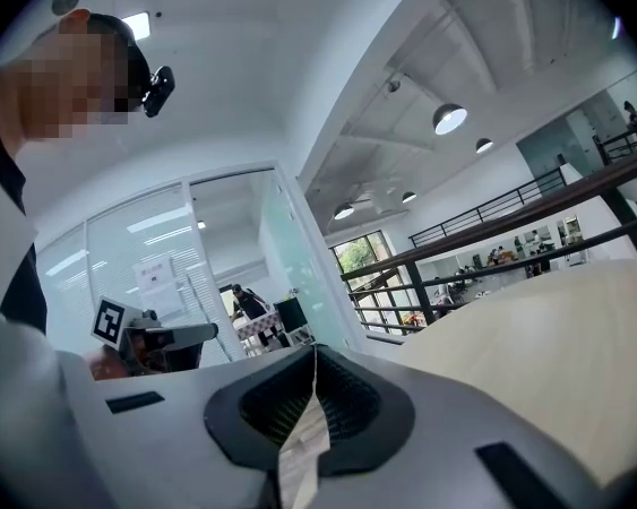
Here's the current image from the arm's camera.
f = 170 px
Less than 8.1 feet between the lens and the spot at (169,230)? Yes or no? Yes
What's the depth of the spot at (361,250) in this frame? That's 20.5 feet.
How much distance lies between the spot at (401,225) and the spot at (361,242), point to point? Roughly 7.4 feet in a straight line.
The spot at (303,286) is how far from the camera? The camera is 6.7 feet from the spot at (303,286).
